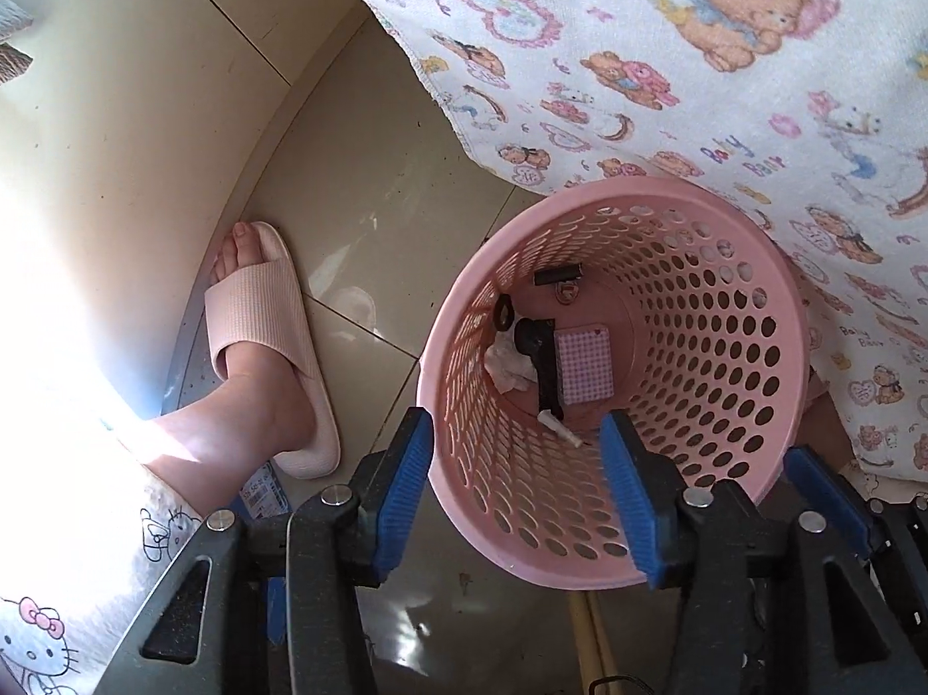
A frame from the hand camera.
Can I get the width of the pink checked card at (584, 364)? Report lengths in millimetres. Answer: approximately 55 millimetres
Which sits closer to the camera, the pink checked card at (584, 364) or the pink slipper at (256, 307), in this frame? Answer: the pink slipper
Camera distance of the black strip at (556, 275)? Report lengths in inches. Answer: approximately 15.5 inches
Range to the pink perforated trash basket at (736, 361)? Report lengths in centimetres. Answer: approximately 27.8 centimetres
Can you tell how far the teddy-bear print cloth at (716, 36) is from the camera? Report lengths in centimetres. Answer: approximately 6.7 centimetres
